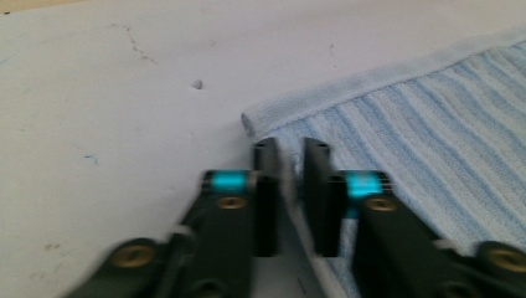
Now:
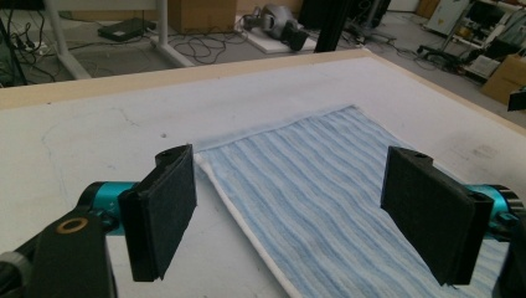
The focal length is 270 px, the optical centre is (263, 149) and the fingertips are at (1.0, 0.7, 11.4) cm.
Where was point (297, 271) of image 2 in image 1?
out of view
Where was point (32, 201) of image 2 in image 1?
out of view
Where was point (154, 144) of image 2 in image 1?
[179, 105]
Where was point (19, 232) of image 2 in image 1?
out of view
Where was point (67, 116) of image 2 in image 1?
[33, 40]
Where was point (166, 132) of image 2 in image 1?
[205, 77]
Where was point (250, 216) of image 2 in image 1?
out of view
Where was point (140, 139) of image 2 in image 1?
[154, 93]
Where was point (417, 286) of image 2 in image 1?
out of view
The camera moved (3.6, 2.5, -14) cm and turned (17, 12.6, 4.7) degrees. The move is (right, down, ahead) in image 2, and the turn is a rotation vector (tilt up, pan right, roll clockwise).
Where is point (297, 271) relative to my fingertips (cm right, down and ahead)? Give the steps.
Match in image 1: out of view, so can't triangulate
Depth by eye ≈ 18.9 cm
Right of the camera = (x − centre x) × depth ÷ focal length = (297 − 263) × 18.9 ÷ 270 = 2.4 cm
Down from the camera = (y − centre y) × depth ÷ focal length = (271 − 149) × 18.9 ÷ 270 = 8.5 cm
Offset = (right, down, depth) − fingertips = (2.4, 8.5, 18.9) − (1.0, 0.7, 11.4) = (1.4, 7.8, 7.5) cm
Between the fingers? no
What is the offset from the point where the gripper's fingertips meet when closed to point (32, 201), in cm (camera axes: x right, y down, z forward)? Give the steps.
Match in image 1: out of view, so can't triangulate
Depth by eye ≈ 18.9 cm
Right of the camera = (x − centre x) × depth ÷ focal length = (32 − 263) × 18.9 ÷ 270 = -16.2 cm
Down from the camera = (y − centre y) × depth ÷ focal length = (201 − 149) × 18.9 ÷ 270 = 3.6 cm
Offset = (right, down, depth) − fingertips = (-16.2, 3.6, 18.9) − (1.0, 0.7, 11.4) = (-17.2, 2.9, 7.5) cm
Between the fingers? no
